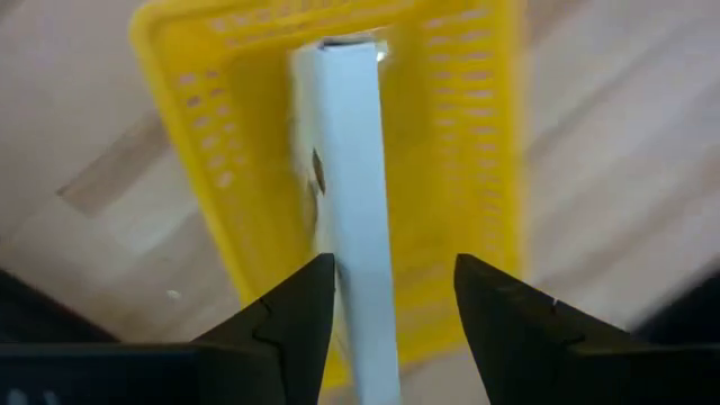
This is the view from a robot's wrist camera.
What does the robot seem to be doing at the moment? It seems to be picking up or putting down an item with its gripper.
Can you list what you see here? A yellow basket or tray, a long pale box-like object, and dark gripper fingers.
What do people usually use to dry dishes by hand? A dish towel.
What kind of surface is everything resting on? It looks like a light wooden surface with a plank pattern.
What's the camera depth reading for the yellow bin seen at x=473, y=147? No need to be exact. 173 mm
